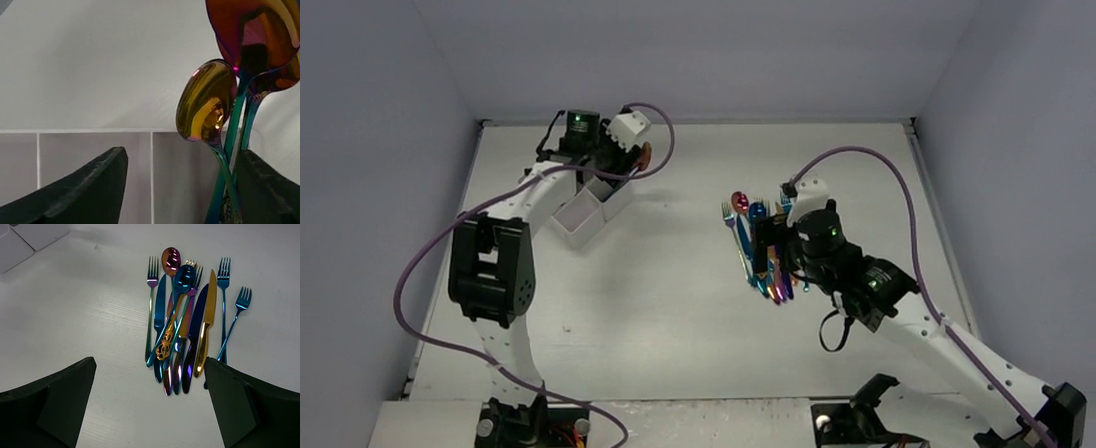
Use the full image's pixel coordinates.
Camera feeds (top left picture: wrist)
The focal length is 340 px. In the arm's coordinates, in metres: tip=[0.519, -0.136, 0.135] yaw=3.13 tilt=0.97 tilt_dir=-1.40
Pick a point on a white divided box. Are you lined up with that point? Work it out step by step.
White divided box: pixel (40, 136)
Where the gripper would land if lowered straight down: (225, 149)
Offset right in the picture ≈ -0.070 m
Offset up in the picture ≈ 0.008 m
Picture right, in the arm's axes = (cos(yaw), sin(yaw)) = (cos(3.13), sin(3.13)) = (-1.000, 0.012)
Picture up, in the arm's axes = (-sin(yaw), cos(yaw)) = (-0.012, -1.000)
Move = offset right × picture right + offset up × picture up = -0.070 × (-1.000, 0.012) + 0.008 × (-0.012, -1.000) = (0.070, -0.009) m
Goal = tip + move = (0.519, -0.136) + (0.070, -0.009) = (0.589, -0.145) m
Length of the move = √(0.070² + (-0.009)²) = 0.071 m
Lined up (within 0.02 m)? 0.071 ≥ 0.02, so no
